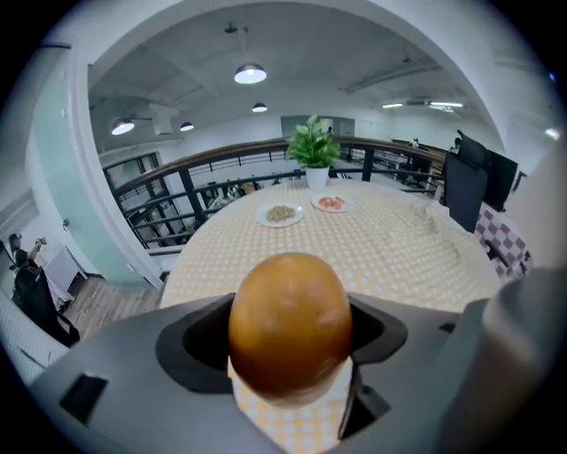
Q: Find which of point (369, 167) and point (362, 206) lies farther from the camera.
A: Point (369, 167), it's more distant.
Q: farther from camera: point (353, 192) than point (370, 168)?
A: Nope.
Q: Depth estimate for point (305, 238), please.
A: About 33 centimetres from the camera.
